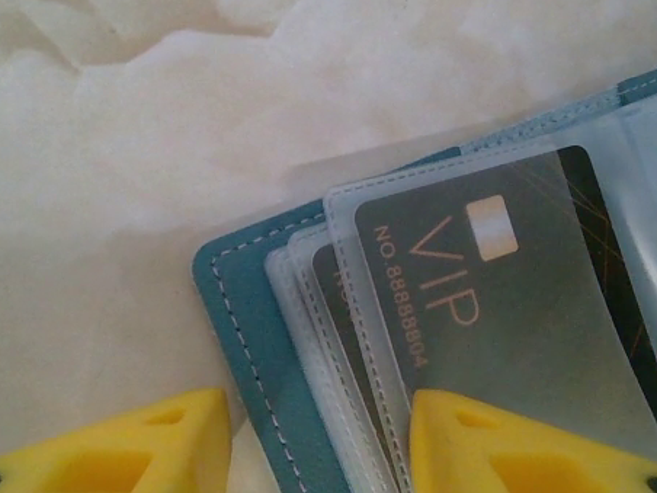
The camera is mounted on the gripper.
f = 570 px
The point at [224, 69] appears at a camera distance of 10.1 centimetres.
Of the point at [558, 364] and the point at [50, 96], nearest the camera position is the point at [50, 96].
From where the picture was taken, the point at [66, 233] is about 9.0 centimetres away.
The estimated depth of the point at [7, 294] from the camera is 8.6 centimetres.
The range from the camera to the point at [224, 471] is 9.4 centimetres.
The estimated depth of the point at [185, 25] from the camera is 9.8 centimetres.
